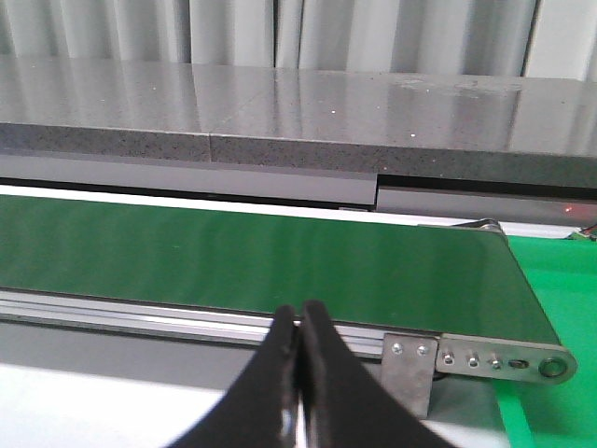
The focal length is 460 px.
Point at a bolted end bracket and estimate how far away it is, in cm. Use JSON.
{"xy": [505, 358], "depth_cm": 28.6}
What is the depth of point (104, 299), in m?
0.32
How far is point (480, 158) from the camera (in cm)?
55.6
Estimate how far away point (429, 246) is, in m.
0.39
